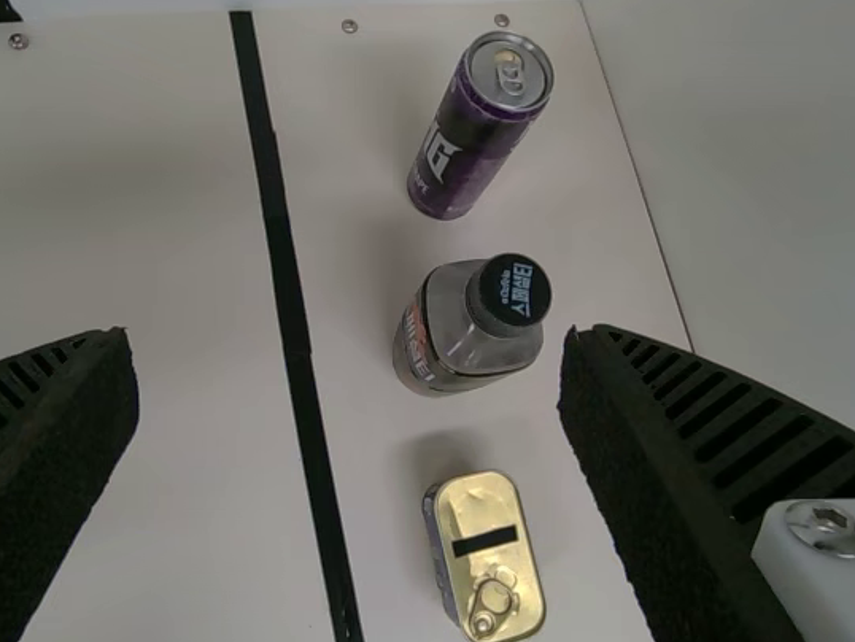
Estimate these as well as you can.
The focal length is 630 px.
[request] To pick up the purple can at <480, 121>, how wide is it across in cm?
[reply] 5.3
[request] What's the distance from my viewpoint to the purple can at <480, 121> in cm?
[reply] 36.4
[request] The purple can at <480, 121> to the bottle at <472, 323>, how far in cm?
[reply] 12.4
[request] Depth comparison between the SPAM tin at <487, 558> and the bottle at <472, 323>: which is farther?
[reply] SPAM tin
